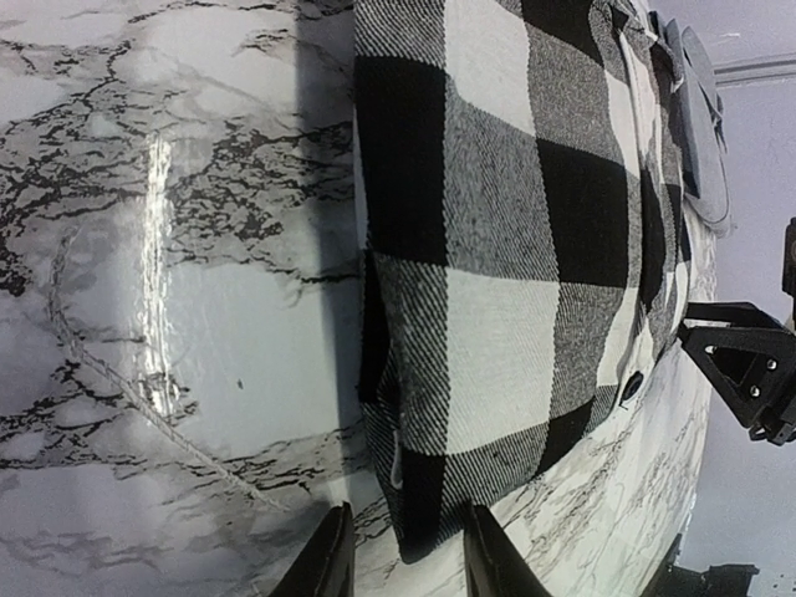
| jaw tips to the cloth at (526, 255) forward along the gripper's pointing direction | 2.7 cm |
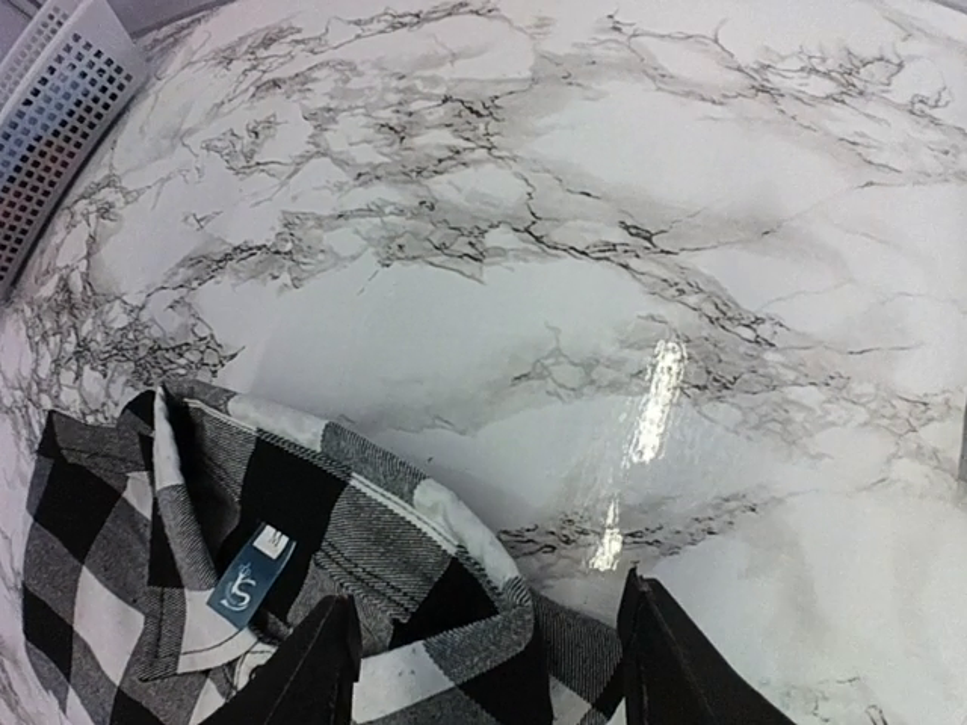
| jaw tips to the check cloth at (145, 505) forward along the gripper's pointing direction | 7.6 cm |
